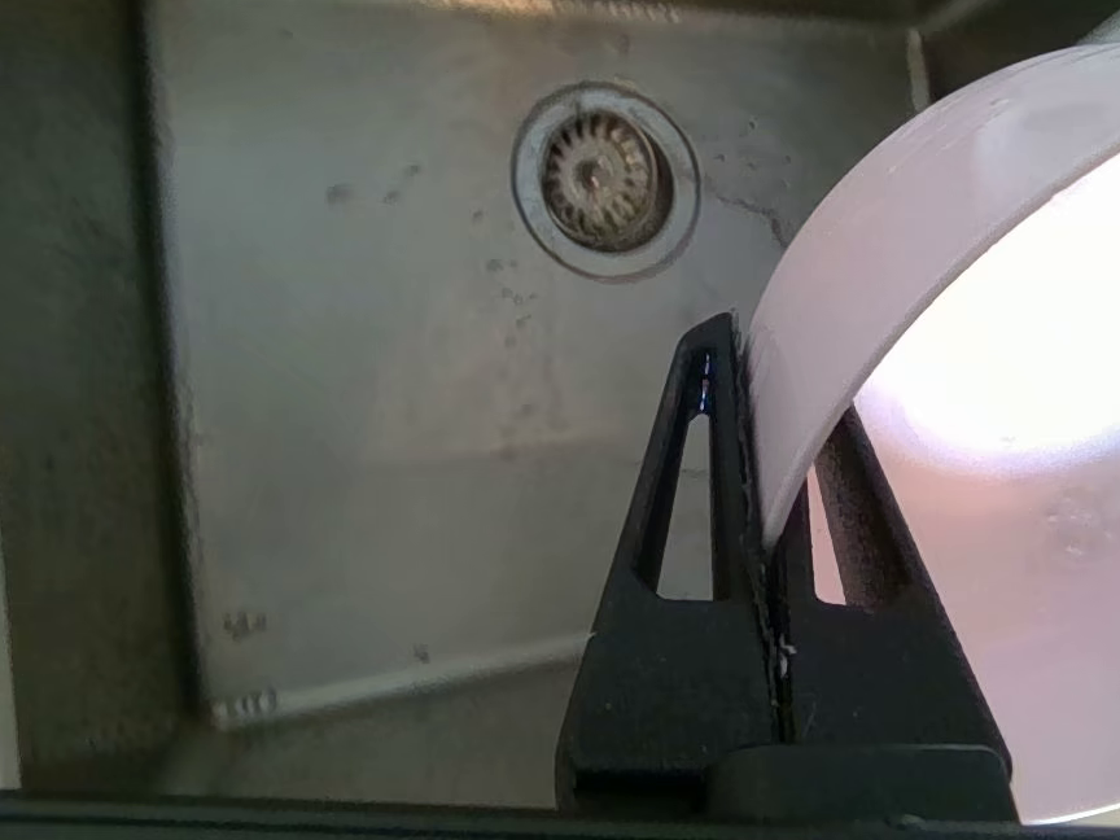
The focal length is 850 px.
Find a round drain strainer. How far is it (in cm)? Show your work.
Location: (600, 157)
Endpoints: (605, 84), (605, 278)
Size in pixels = 278 − 84 = 194 px
Actual size ≈ 11.9 cm
Distance from the camera = focal length × actual size / size in pixels = 850 × 11.9 / 194 = 52.1 cm
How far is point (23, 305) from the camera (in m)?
0.247
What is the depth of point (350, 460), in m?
0.446
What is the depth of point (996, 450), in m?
0.178
